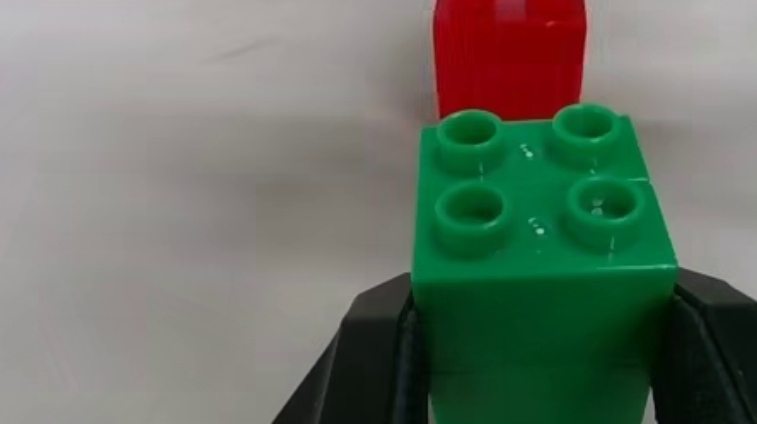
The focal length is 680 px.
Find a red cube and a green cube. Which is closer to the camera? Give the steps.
Red cube: at (510, 21), depth ≈ 12.9 cm
Green cube: at (544, 256), depth ≈ 8.2 cm
Depths: 8.2 < 12.9
Closer to the camera: green cube
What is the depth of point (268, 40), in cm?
19.2
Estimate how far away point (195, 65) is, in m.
0.183
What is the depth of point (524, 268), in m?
0.080
